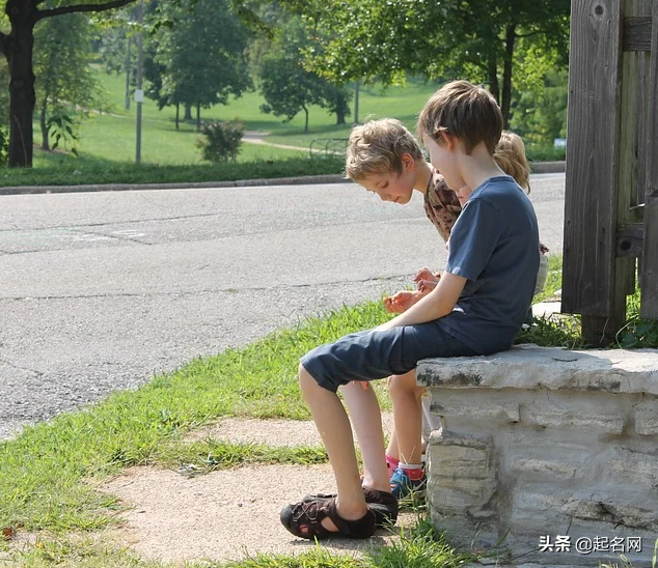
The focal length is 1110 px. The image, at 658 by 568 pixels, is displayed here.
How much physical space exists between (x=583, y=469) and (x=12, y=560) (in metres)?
1.68

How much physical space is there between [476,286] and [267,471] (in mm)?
1241

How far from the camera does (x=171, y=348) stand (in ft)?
21.7

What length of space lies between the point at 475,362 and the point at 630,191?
1.11 metres

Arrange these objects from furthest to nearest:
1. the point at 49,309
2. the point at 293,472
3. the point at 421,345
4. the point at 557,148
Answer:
the point at 557,148, the point at 49,309, the point at 293,472, the point at 421,345

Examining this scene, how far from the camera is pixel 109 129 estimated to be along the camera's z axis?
207 ft

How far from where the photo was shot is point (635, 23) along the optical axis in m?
3.77

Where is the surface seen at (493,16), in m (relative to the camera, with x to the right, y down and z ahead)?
(3.10, -5.06, 20.98)

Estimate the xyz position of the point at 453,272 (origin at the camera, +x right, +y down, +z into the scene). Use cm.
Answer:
(36, -3, 324)

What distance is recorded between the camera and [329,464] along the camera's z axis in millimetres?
4129

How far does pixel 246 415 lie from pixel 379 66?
17.5 metres

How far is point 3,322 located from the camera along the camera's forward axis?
7.25 metres

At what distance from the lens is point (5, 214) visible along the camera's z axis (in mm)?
12172

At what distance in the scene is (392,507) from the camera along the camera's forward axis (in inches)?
137

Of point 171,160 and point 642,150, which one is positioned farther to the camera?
point 171,160

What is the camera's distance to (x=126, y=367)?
245 inches

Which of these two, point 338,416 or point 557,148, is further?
point 557,148

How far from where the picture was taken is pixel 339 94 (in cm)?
6562

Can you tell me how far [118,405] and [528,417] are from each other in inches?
97.1

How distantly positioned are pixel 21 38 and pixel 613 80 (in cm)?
1799

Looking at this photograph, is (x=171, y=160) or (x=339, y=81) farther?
(x=171, y=160)

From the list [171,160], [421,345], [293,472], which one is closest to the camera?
[421,345]

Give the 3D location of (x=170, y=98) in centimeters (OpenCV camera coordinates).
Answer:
(-970, -1135, 6819)
